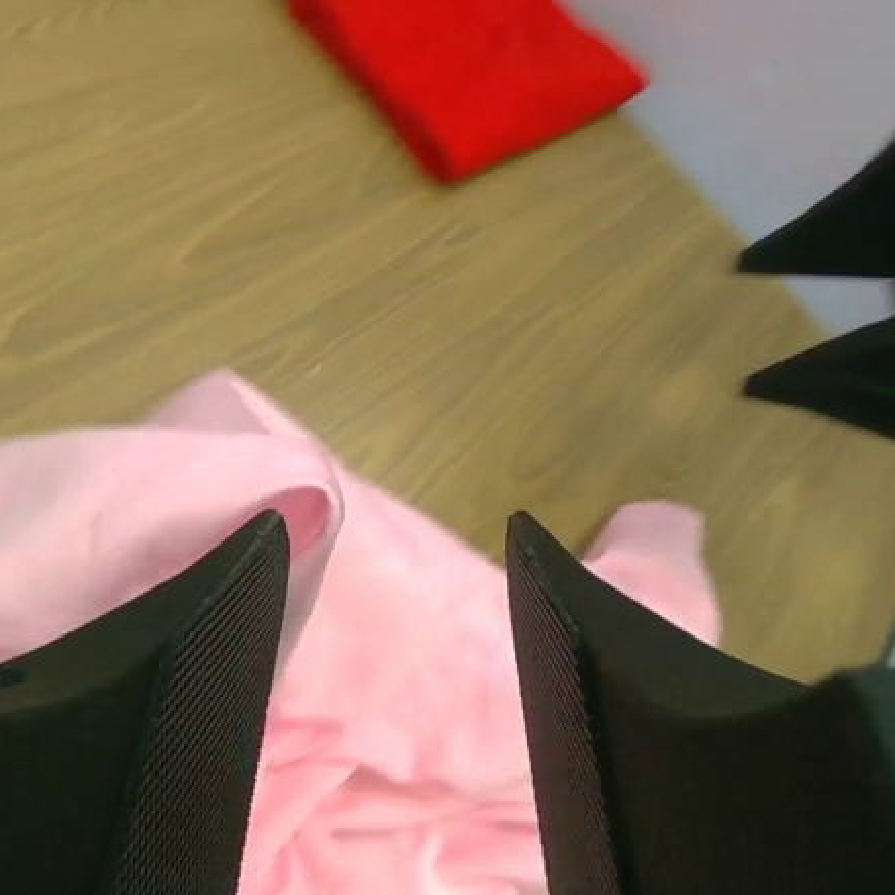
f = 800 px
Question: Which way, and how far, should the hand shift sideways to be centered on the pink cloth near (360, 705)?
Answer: 2.1 centimeters to the left.

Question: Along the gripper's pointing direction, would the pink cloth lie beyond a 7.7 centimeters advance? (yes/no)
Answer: No.

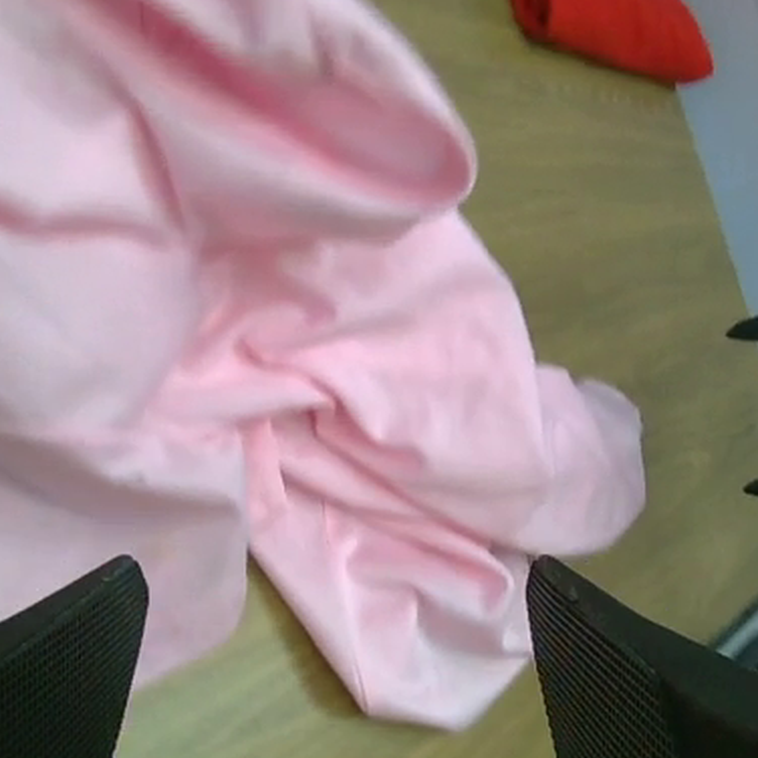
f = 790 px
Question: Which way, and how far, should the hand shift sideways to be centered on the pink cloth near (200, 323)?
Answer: 5.2 centimeters to the left.

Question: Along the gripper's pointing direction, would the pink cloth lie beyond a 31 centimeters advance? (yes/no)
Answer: No.

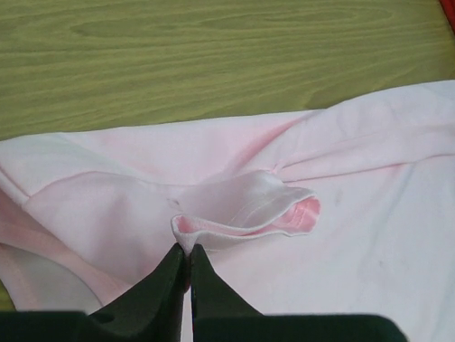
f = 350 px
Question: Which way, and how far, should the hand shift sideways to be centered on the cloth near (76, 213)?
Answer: 7.7 centimeters to the left.

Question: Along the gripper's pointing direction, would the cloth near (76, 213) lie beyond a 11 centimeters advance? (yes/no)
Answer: No.

